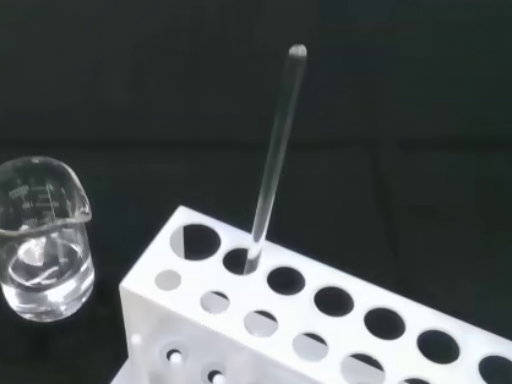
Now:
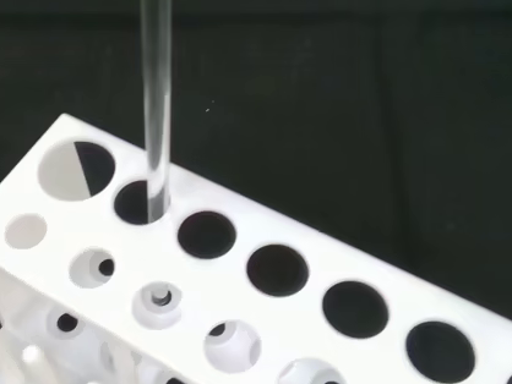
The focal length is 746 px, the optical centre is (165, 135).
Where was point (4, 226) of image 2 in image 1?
[154, 277]
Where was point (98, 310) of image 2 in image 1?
[223, 326]
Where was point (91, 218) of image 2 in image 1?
[209, 271]
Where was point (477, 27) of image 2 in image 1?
[444, 152]
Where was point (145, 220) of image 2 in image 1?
[244, 272]
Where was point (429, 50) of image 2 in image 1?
[412, 168]
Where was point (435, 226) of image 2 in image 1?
[426, 290]
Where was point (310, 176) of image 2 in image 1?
[335, 256]
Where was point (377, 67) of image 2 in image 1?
[376, 180]
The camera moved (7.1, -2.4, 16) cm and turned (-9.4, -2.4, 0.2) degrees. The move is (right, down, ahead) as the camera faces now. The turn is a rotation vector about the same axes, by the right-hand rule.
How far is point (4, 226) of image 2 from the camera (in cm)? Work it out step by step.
In image 1: (154, 277)
Lens distortion: small
Corrected for the turn = (154, 277) rotated by (9.4, 2.4, -0.2) degrees = (186, 153)
Disparity in x = 186 − 4 = 182 px
Pixels from centre = 186 − 165 = 21 px
Depth = (focal length × move right − pixels from centre × move ahead) / disparity = (746 × 7.1 − 21 × 16) / 182 = (5296.6 − 336) / 182 = 4960.6 / 182 = 27.3 cm
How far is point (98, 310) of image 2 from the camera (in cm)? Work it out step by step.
In image 1: (223, 326)
Lens distortion: small
Corrected for the turn = (223, 326) rotated by (9.4, 2.4, -0.2) degrees = (253, 200)
Disparity in x = 253 − 98 = 155 px
Pixels from centre = 253 − 165 = 88 px
Depth = (focal length × move right − pixels from centre × move ahead) / disparity = (746 × 7.1 − 88 × 16) / 155 = (5296.6 − 1408) / 155 = 3888.6 / 155 = 25.1 cm
